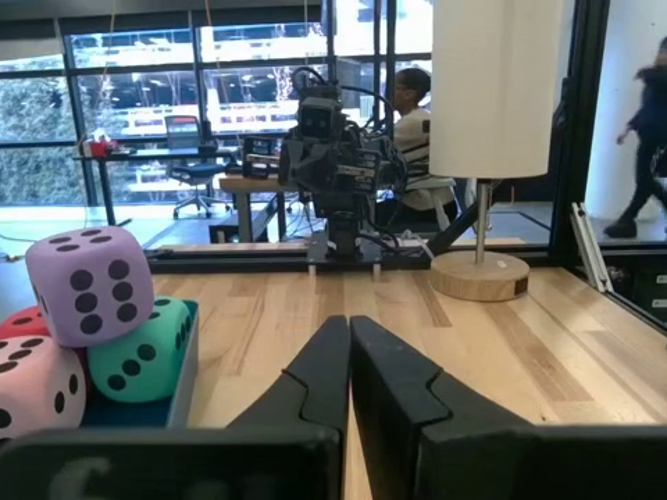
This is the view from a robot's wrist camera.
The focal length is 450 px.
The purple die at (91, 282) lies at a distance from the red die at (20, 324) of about 12 centimeters.
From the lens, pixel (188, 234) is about 387 centimeters away.
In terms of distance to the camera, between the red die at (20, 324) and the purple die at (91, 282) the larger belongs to the red die.
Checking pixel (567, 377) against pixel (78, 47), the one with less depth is pixel (567, 377).
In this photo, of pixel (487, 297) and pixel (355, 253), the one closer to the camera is pixel (487, 297).
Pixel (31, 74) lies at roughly 434 centimeters from the camera.
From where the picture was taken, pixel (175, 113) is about 446 centimeters away.
